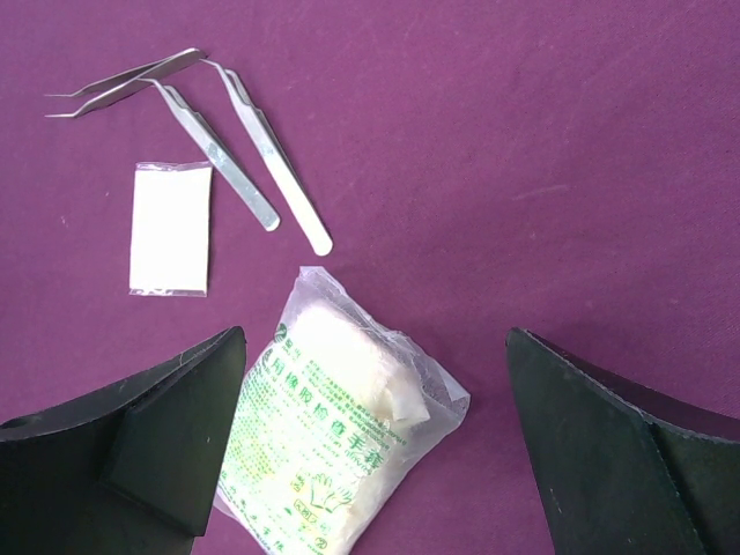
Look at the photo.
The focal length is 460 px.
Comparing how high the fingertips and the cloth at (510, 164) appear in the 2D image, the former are lower.
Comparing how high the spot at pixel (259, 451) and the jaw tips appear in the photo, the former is lower.
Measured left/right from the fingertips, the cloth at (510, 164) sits 5.2 centimeters right.
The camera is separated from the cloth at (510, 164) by 17.5 centimeters.
